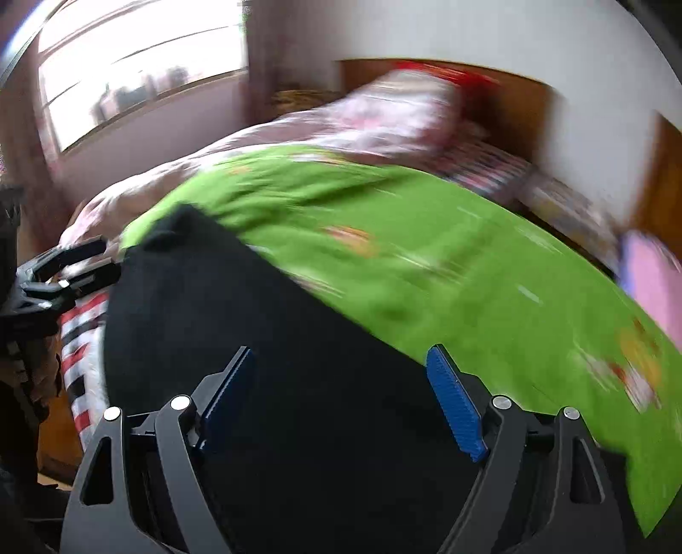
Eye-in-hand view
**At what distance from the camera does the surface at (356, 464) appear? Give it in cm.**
approximately 12.6 cm

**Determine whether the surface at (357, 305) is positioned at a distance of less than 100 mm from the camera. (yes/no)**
no

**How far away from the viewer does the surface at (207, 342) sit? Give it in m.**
approximately 0.185 m

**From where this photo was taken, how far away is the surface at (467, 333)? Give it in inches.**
approximately 7.8 in

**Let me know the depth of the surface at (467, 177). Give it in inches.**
approximately 33.0 in

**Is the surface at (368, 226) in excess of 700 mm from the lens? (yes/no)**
no

